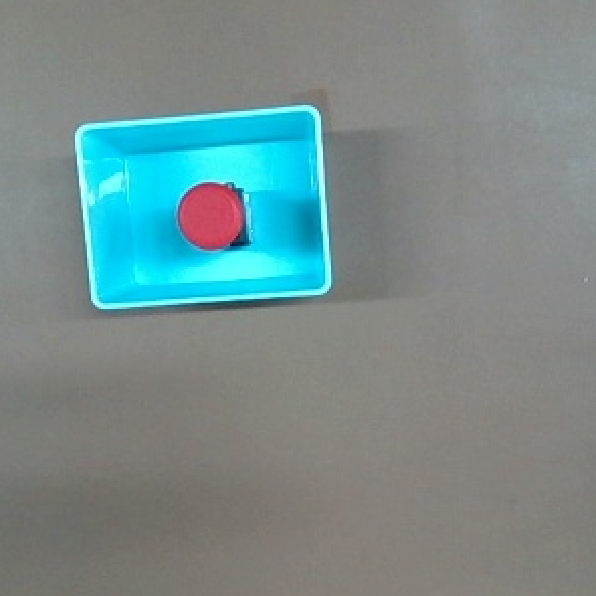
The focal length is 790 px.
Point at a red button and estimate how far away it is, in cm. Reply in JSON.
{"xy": [211, 213], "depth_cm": 44.7}
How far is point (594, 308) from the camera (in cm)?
51.7
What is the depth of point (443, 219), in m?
0.516
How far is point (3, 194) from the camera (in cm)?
53.2
